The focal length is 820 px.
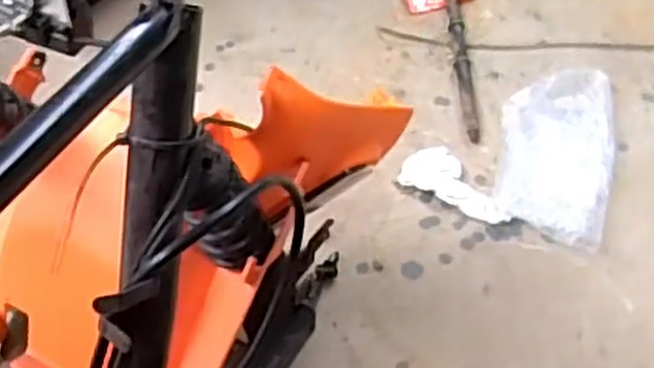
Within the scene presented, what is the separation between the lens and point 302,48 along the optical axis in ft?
3.371

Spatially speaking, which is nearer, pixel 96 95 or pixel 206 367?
pixel 96 95

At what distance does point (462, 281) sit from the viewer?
812mm

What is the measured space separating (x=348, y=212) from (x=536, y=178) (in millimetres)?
206

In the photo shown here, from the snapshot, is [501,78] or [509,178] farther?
[501,78]

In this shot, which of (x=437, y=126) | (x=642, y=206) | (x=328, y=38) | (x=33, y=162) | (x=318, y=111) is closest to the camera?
(x=33, y=162)

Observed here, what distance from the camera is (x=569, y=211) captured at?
840 millimetres

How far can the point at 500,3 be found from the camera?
1079 millimetres

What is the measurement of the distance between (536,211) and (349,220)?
192 mm

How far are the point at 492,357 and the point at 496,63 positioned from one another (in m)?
0.408

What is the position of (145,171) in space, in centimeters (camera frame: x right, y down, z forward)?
(-9.1, -0.6, 40.8)

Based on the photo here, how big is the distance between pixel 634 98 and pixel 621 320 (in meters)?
0.297

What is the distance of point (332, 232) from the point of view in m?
0.840

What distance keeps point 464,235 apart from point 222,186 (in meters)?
0.426

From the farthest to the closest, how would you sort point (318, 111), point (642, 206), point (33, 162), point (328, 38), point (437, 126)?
point (328, 38), point (437, 126), point (642, 206), point (318, 111), point (33, 162)

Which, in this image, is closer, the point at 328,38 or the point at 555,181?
the point at 555,181

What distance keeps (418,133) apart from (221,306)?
420 millimetres

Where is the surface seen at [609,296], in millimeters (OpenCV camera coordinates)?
(272, 109, 797)

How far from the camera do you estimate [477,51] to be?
0.994 meters

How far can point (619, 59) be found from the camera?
3.269 ft

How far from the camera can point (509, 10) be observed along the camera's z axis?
106.7 cm

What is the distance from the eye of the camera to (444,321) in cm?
78.8

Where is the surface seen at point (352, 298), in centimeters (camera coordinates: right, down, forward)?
(2.4, 11.2, 79.9)
